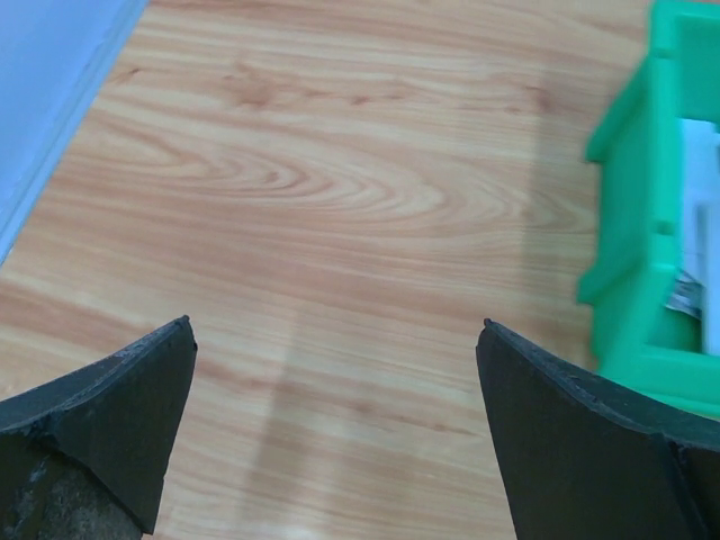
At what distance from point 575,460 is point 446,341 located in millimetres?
162

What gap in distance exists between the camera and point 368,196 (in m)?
0.287

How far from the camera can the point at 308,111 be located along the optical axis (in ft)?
1.030

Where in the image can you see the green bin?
[633,225]

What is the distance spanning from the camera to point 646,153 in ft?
0.677

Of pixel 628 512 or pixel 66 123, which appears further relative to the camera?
pixel 66 123

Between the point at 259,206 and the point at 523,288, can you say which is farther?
the point at 259,206

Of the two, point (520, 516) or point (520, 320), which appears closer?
point (520, 516)

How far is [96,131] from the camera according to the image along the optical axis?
314 mm

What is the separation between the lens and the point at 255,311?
0.858 feet

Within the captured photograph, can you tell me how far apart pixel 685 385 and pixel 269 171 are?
23.7 centimetres

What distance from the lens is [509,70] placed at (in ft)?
1.055

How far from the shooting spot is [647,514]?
0.230 ft

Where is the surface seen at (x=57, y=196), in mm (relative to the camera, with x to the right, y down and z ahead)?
(-189, -46, 296)

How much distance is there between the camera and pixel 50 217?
0.949 ft

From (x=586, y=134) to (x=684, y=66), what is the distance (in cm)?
6.0

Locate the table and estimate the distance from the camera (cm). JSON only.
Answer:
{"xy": [306, 203], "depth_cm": 28.7}

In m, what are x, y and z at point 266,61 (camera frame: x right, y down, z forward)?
(-0.065, -0.144, 0.332)
